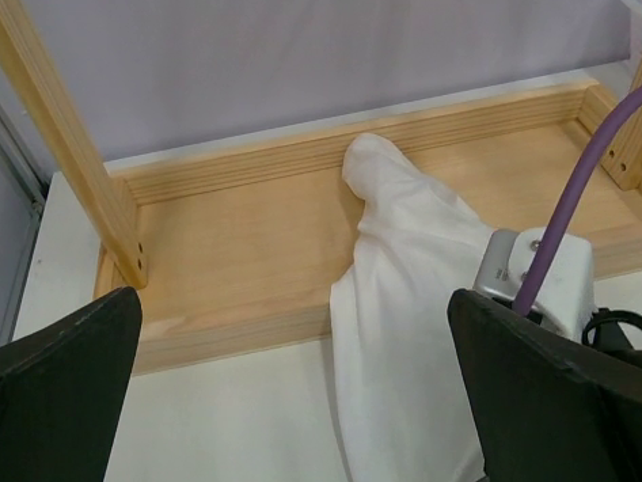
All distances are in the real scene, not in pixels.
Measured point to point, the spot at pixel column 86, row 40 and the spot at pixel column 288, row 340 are 40 cm apart.
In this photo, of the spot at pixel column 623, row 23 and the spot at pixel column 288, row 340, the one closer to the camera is the spot at pixel column 288, row 340.
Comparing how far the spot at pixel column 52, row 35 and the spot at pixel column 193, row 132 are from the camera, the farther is the spot at pixel column 193, row 132.
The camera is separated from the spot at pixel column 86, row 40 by 57 cm.
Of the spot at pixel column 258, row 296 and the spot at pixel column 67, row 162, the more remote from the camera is the spot at pixel column 258, row 296.
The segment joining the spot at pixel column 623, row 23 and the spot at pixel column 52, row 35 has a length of 70 cm.
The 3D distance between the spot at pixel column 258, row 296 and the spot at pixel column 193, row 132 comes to 28 cm.
